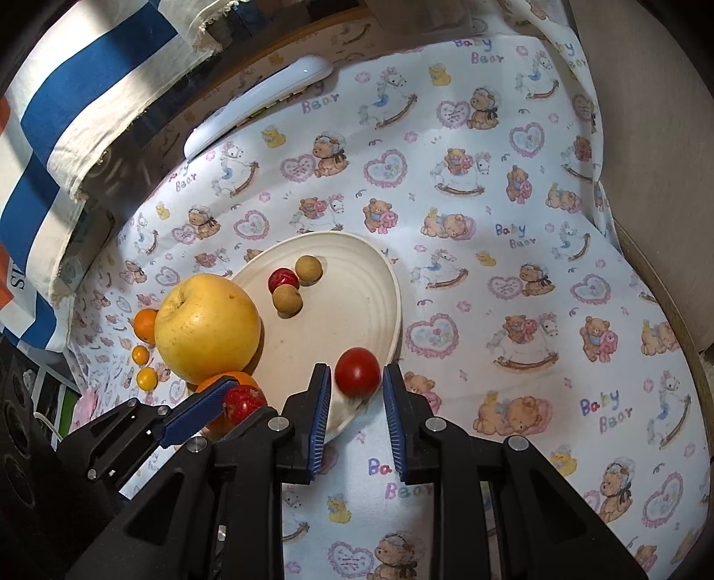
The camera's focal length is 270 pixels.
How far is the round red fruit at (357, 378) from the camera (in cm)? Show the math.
Real span ≈ 2.6 cm
Endpoints: (357, 347), (357, 398)
Apparent span = 398 − 347 = 51 px
Depth = focal length × real span ÷ apparent span = 270 × 2.6 ÷ 51 = 13.8 cm
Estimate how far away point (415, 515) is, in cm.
11.0
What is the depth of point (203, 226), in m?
0.226
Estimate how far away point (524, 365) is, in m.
0.142
